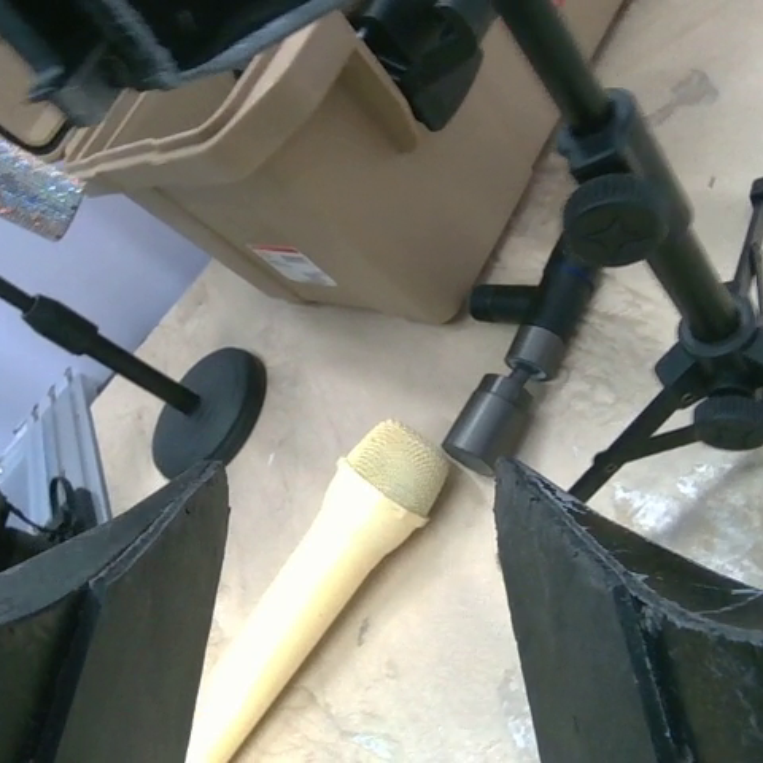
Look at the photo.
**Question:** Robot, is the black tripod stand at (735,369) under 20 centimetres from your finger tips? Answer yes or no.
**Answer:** yes

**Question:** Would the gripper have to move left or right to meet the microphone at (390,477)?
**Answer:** right

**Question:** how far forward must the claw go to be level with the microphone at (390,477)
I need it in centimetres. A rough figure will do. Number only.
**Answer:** 10

